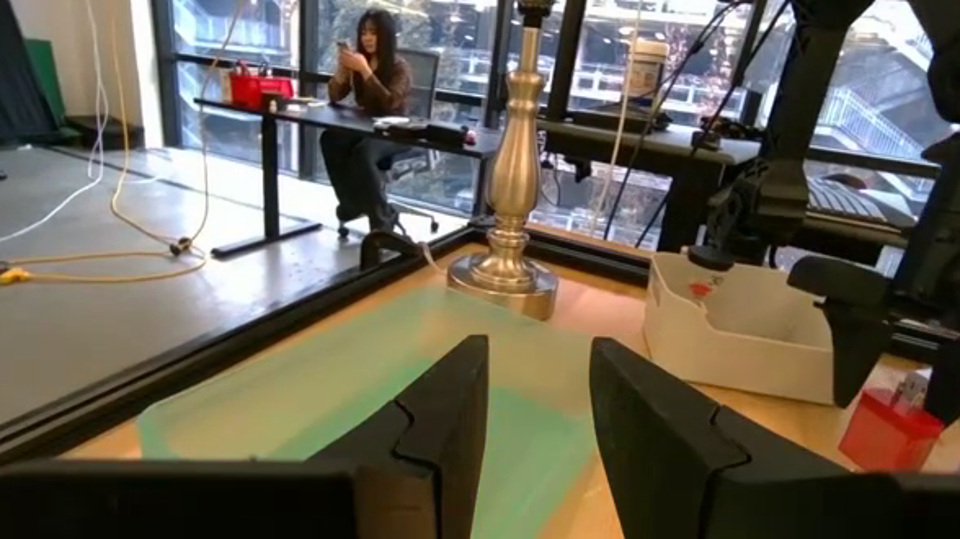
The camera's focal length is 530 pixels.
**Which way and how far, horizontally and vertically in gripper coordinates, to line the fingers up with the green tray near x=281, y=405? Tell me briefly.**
Shift 15.5 cm left and 16.1 cm down.

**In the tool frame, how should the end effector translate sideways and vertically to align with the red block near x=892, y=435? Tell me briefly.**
It's 28.0 cm right and 18.8 cm down.

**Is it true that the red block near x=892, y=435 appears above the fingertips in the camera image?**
No.

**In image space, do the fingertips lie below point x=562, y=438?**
No.

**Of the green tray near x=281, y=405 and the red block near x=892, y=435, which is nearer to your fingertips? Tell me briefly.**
The green tray, it's closer.

